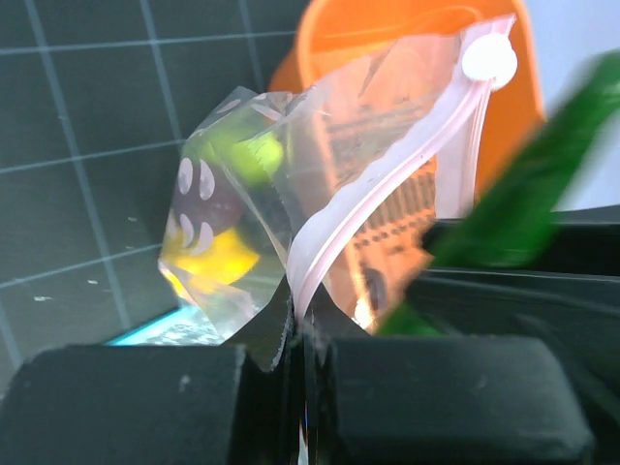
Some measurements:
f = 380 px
**depth of the surface at (x=117, y=58)
I need it in centimetres.**
Around 39.5 centimetres.

**Between the surface at (x=6, y=372) and the surface at (x=567, y=38), how much farther out is the latter, in centimetres?**
Around 23.6 centimetres.

**Can you measure the surface at (x=487, y=423) to the surface at (x=491, y=313), in centimetres?**
Around 9.7 centimetres.

**For the log: distance between the surface at (x=117, y=58) and the surface at (x=115, y=165), in centimetres?**
Around 11.1 centimetres.

